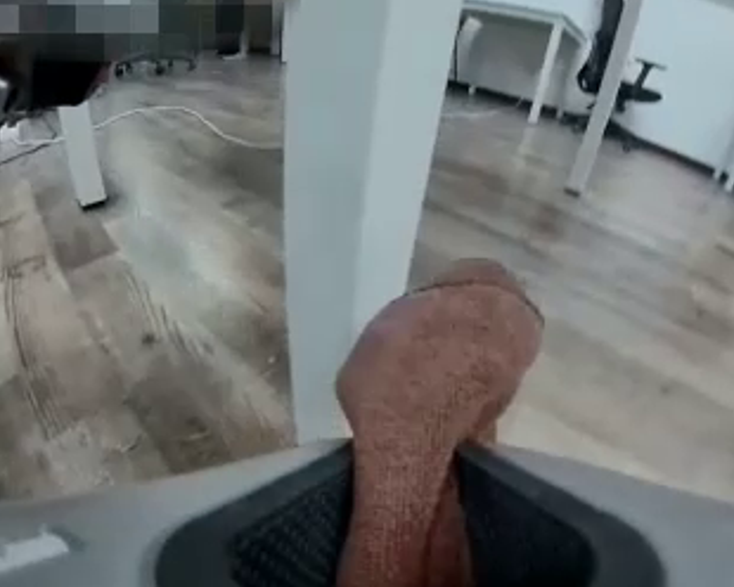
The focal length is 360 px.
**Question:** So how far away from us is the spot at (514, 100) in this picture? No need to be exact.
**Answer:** 283 cm

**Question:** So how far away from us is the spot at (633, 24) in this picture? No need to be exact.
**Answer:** 66 cm

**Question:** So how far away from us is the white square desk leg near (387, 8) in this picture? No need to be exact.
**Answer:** 10 cm

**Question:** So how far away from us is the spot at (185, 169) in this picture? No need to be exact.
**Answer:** 81 cm

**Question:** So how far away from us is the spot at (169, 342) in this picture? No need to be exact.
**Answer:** 41 cm

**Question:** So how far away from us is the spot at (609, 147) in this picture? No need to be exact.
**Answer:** 188 cm

